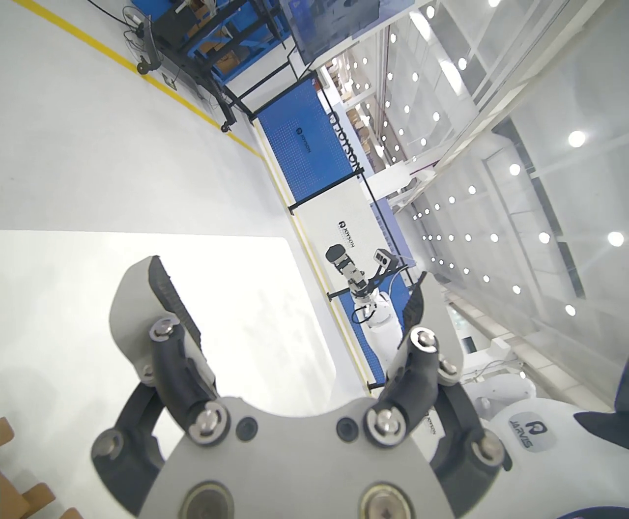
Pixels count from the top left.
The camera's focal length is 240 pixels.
Question: Let me know whether the surface at x=124, y=107 is farther from the camera than 8 ft. True or false?
Answer: false

Question: Is the surface at x=68, y=306 nearer to the camera than the surface at x=406, y=137, or the other way round?
Answer: That's the surface at x=68, y=306.

Question: Depth to the surface at x=494, y=306, please. Use feet.
Answer: Depth: 20 ft.

Question: In the actual world, the surface at x=68, y=306 is how far from the surface at x=145, y=171? Use feet.
Answer: approx 4 ft

